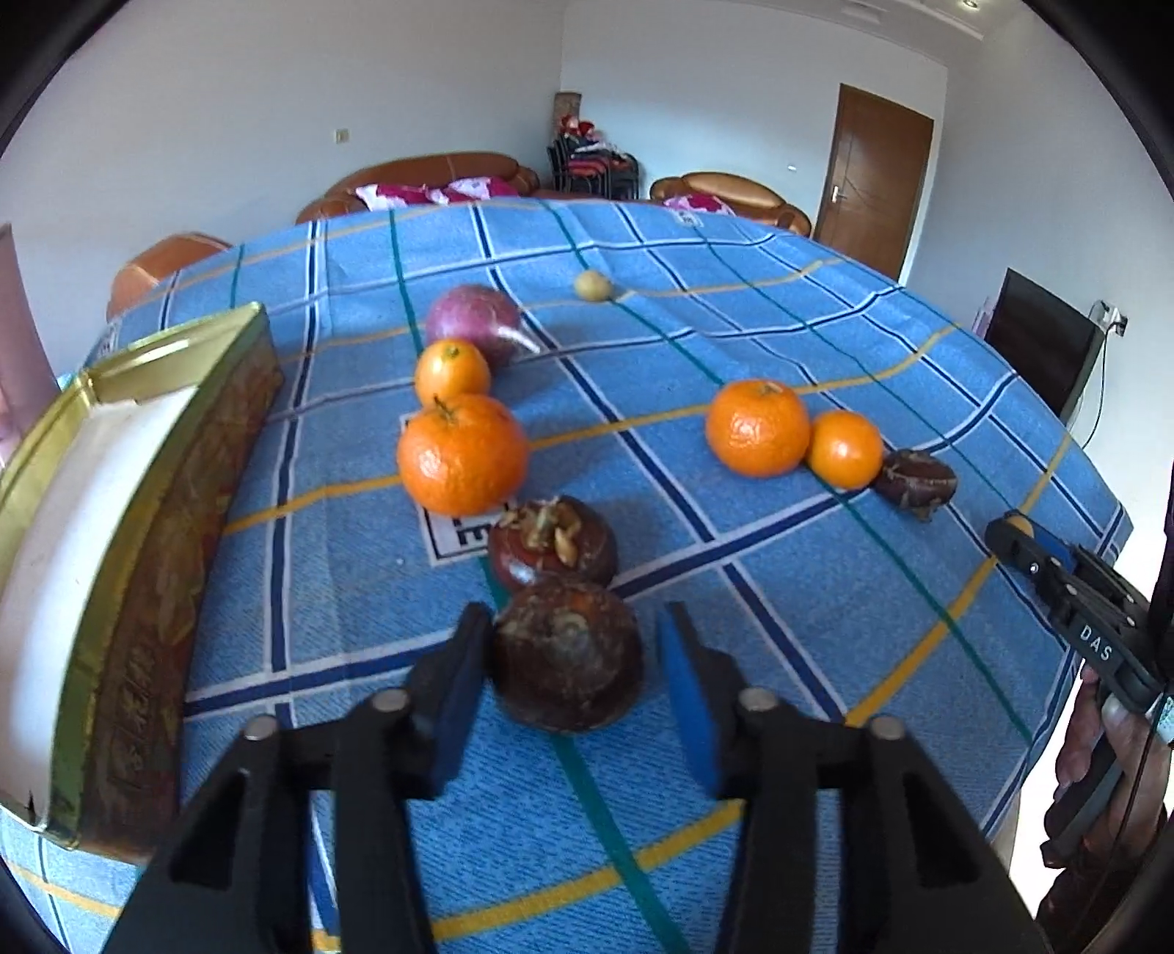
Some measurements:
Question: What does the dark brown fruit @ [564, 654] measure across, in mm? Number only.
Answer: 37

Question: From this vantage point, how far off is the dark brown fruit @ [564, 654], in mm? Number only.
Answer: 100

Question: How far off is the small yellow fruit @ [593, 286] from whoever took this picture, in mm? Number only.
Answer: 320

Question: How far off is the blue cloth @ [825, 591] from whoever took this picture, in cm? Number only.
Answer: 14.7

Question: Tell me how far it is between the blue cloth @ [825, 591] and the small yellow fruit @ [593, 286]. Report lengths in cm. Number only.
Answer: 27.7

